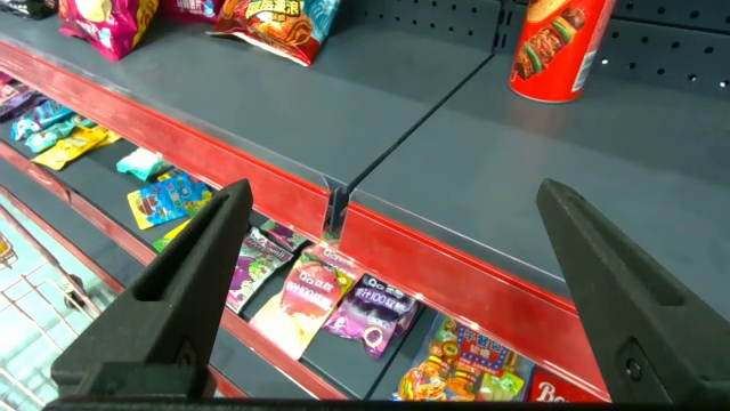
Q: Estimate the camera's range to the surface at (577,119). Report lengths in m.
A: It's about 0.328 m away.
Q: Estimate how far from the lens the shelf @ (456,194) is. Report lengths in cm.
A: It's about 25.1 cm away.
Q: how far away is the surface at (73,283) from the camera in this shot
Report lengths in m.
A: About 1.193 m.
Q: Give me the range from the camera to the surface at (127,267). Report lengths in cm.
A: Roughly 123.1 cm from the viewpoint.
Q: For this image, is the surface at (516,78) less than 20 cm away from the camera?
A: No
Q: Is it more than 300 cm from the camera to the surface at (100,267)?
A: No
